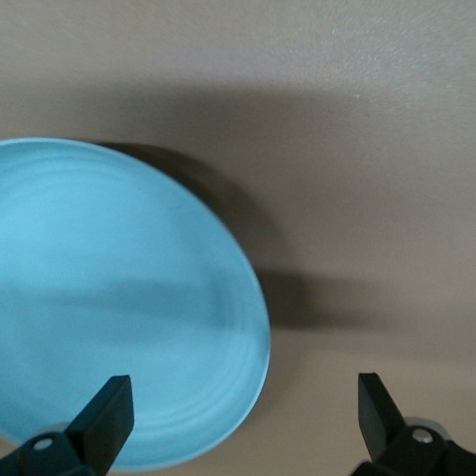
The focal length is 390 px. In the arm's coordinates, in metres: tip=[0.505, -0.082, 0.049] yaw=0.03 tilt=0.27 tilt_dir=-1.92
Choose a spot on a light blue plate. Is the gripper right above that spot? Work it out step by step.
Light blue plate: at (96, 273)
Where the gripper would land: (258, 326)
Gap right in the picture ≈ -0.088 m
Gap up in the picture ≈ 0.025 m
Picture right, in the arm's axes = (cos(yaw), sin(yaw)) = (cos(0.03), sin(0.03)) = (1.000, 0.030)
Picture up, in the arm's axes = (-sin(yaw), cos(yaw)) = (-0.030, 1.000)
Move = gap right × picture right + gap up × picture up = -0.088 × (1.000, 0.030) + 0.025 × (-0.030, 1.000) = (-0.089, 0.022) m
New position = tip + move = (0.505, -0.082) + (-0.089, 0.022) = (0.416, -0.060) m
Distance to move = √((-0.089)² + 0.022²) = 0.092 m
Lined up (within 0.02 m)? 0.092 ≥ 0.02, so no
